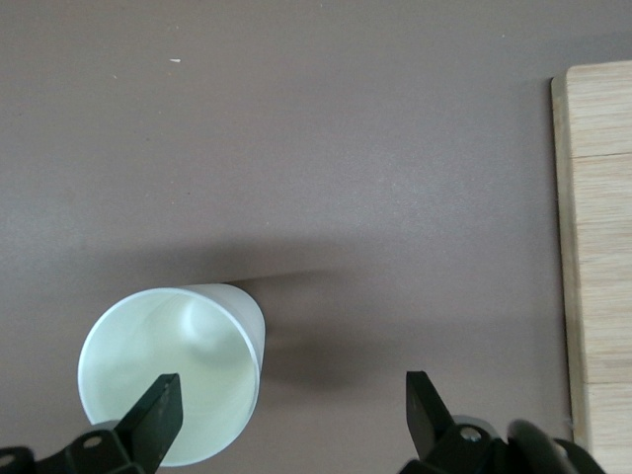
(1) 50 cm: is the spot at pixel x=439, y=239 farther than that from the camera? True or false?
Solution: False.
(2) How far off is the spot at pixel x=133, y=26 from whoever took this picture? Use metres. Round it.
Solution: 0.24
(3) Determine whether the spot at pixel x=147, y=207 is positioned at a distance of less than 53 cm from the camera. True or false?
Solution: True.
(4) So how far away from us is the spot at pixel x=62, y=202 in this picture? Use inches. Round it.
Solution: 9
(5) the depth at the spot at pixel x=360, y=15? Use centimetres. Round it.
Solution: 23
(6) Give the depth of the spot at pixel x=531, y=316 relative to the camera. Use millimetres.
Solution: 232
